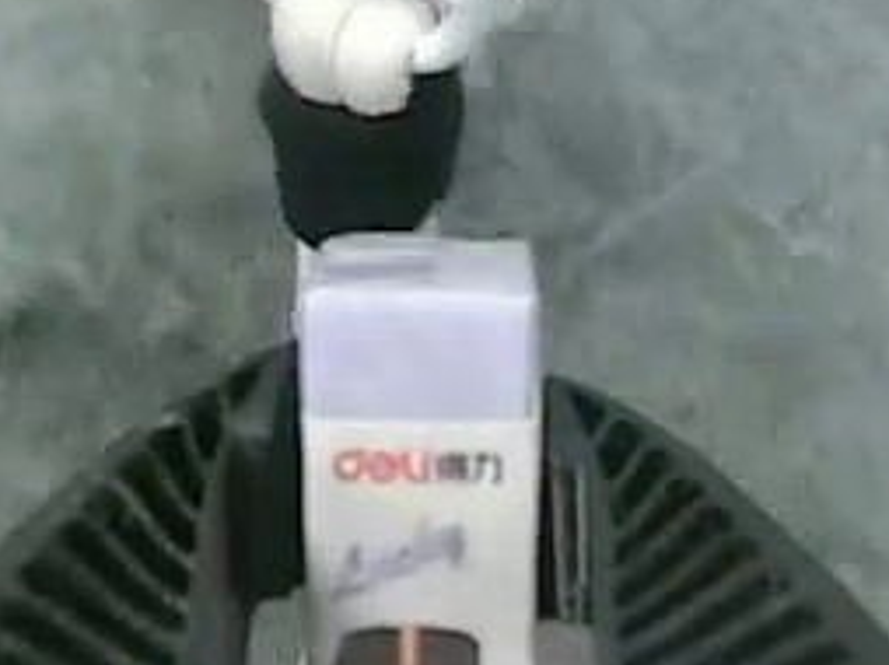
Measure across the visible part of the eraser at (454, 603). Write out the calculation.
True size ≈ 1.8 cm
Opposite edges: (306, 603), (537, 603)
Apparent size = 537 - 306 = 231 px
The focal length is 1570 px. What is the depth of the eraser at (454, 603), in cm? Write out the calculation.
Depth = focal length · true size / apparent size = 1570 · 1.8 / 231 = 12.2 cm
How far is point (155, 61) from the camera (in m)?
0.33
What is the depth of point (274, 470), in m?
0.12
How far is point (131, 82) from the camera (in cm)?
32.5
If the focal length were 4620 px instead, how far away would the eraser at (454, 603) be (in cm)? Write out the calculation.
Depth = focal length · true size / apparent size = 4620 · 1.8 / 231 = 36.0 cm
